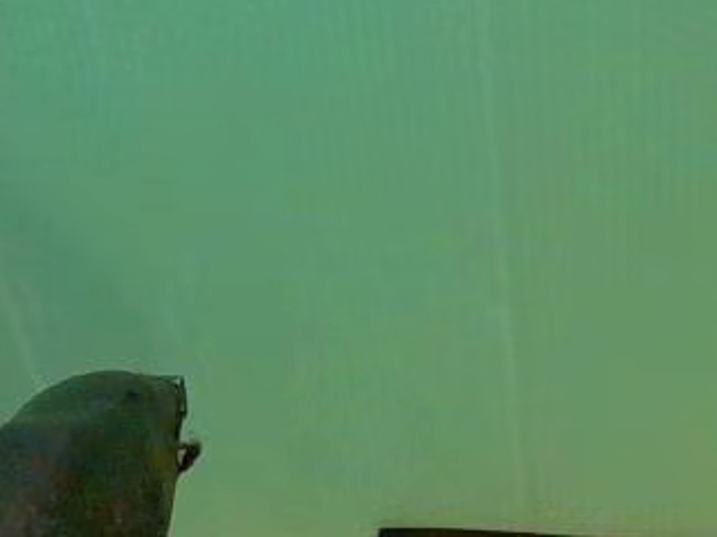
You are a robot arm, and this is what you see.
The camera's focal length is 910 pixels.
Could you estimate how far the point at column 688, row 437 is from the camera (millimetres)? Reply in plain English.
The camera sees the point at column 688, row 437 at a depth of 221 mm.
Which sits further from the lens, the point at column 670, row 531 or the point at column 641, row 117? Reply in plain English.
Of the point at column 641, row 117 and the point at column 670, row 531, the one with the larger depth is the point at column 670, row 531.
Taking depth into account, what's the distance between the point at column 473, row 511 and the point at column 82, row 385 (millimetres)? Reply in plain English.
The straight-line distance between the point at column 473, row 511 and the point at column 82, row 385 is 177 mm.
